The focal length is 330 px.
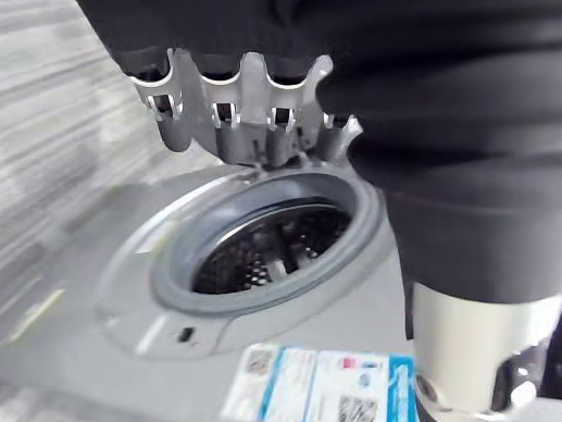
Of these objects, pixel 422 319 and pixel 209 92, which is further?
pixel 209 92

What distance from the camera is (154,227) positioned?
21.92 inches

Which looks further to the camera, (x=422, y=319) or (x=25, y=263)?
(x=25, y=263)

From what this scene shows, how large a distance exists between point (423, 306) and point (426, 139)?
34mm

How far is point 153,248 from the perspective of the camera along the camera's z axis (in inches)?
19.69

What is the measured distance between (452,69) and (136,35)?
2.95 inches

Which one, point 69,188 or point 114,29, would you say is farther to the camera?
point 69,188

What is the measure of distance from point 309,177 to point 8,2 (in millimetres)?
605

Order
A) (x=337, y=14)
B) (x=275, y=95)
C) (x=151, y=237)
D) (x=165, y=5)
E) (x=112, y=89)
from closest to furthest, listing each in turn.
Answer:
(x=337, y=14), (x=165, y=5), (x=275, y=95), (x=151, y=237), (x=112, y=89)

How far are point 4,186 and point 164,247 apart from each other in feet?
0.97

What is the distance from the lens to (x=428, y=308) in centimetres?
6.3

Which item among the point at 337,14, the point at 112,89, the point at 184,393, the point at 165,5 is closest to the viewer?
the point at 337,14

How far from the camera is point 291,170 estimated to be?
596mm

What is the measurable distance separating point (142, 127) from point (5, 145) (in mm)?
287

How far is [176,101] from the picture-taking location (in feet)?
0.48

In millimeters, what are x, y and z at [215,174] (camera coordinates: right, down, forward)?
(-124, -70, 634)

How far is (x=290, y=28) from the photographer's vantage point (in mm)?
58

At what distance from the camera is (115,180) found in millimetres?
728

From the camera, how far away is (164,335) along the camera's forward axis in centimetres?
31.1

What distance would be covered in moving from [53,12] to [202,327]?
0.70 meters

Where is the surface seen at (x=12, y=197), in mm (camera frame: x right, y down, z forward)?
(-442, -23, 562)

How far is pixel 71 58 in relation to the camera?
67.0cm

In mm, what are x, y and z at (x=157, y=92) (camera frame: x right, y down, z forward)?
(-48, -46, 129)
